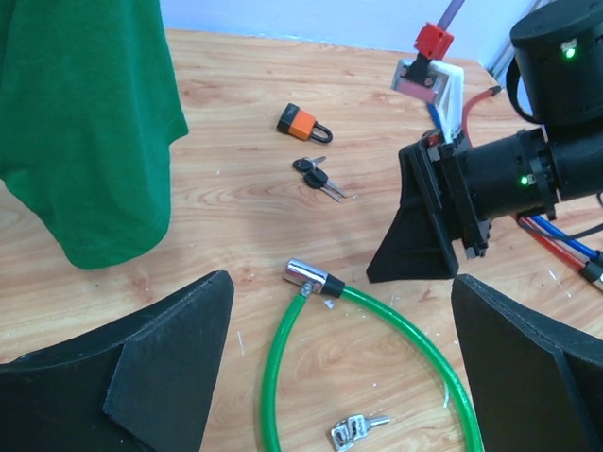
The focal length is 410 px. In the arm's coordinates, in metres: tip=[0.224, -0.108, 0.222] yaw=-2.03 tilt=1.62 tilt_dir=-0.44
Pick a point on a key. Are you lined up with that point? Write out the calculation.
Key: pixel (317, 180)
Spot straight below the gripper: (245, 440)
Offset right in the image ~ 0.033 m
Offset up in the image ~ 0.284 m
Image right, in the arm's axes = (cos(yaw), sin(yaw)) = (cos(-2.03), sin(-2.03)) = (-0.443, -0.896)
Image up, in the arm's axes = (-sin(yaw), cos(yaw)) = (0.896, -0.443)
Move = offset right * image right + offset up * image up = 0.033 * (-0.443, -0.896) + 0.284 * (0.896, -0.443) = (0.240, -0.155) m
Target = tip + move = (0.224, -0.108) + (0.240, -0.155) = (0.464, -0.263) m
Length of the move = sqrt(0.240**2 + (-0.155)**2) = 0.286 m
Lined up (within 0.02 m)? 0.286 >= 0.02, so no
